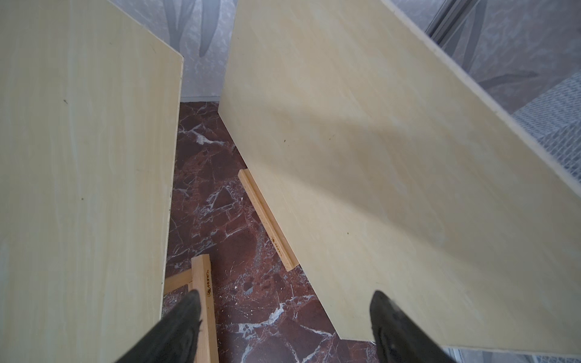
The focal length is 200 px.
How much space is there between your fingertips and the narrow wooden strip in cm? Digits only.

26.8

